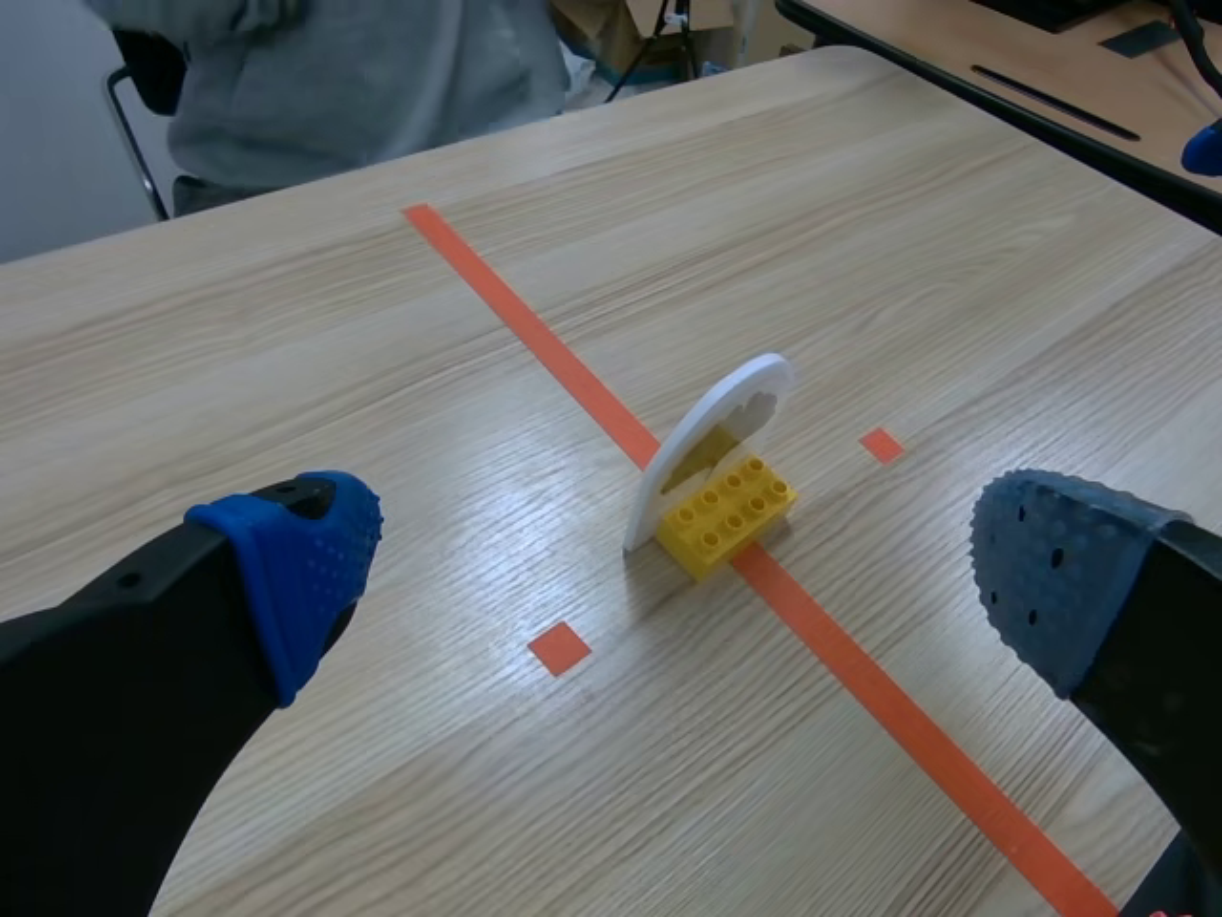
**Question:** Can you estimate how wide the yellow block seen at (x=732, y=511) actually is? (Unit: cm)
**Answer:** 3.2 centimetres

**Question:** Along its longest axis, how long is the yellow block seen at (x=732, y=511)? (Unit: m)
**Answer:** 0.064 metres

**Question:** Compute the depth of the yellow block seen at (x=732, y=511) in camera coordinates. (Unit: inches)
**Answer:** 13.7 inches

